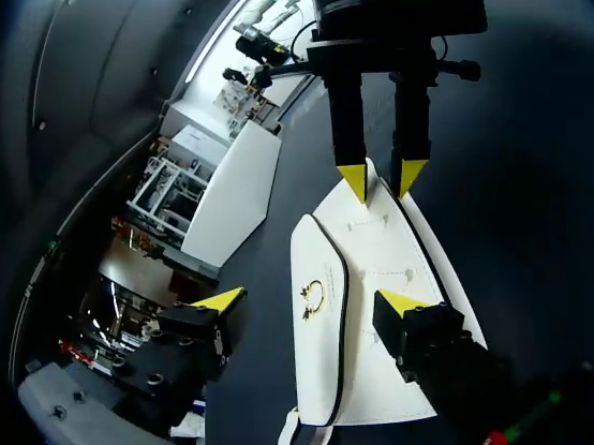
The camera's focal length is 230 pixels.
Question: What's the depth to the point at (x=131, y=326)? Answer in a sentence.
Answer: It's roughly 3287 millimeters from the lens.

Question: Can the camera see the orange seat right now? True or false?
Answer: False

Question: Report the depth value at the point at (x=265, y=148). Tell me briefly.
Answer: Somewhere near 701 millimeters.

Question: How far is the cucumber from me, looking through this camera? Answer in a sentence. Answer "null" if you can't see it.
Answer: null

